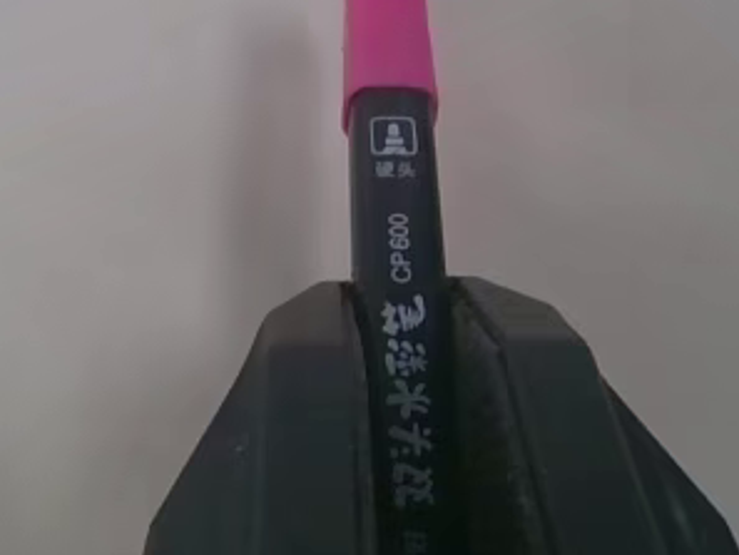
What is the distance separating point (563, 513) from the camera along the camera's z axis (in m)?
0.063

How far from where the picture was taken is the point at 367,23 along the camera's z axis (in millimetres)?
109

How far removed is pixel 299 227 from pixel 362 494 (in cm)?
8.0

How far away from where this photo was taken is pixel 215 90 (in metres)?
0.152

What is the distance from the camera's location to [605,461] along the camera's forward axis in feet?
0.217

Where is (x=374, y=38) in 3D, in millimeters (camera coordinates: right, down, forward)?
(1, -26, 107)

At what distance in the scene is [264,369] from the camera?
0.239 feet

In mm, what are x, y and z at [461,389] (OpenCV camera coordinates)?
(7, 9, 81)

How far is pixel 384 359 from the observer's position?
8.4 centimetres

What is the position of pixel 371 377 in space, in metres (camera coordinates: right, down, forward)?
(0.000, 0.008, 0.083)

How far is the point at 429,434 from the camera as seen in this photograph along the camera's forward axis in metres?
0.081

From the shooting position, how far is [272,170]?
0.145 meters

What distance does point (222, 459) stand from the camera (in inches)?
2.69

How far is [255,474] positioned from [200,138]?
92mm
